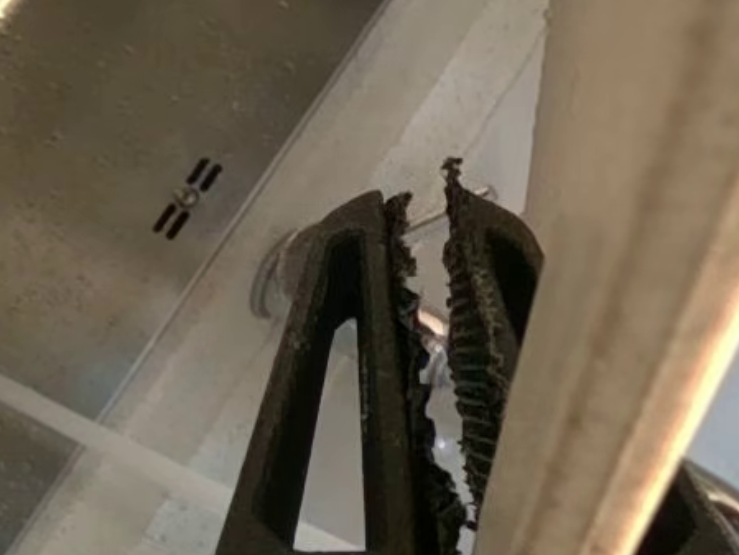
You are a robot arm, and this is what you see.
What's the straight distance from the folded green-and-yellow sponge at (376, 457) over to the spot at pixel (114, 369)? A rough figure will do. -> I don't see a folded green-and-yellow sponge.
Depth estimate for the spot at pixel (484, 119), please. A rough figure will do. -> 67 cm, roughly.
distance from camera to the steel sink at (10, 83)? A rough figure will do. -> Around 59 cm.
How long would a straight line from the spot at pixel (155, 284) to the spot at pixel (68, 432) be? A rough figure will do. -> 9 cm or so.
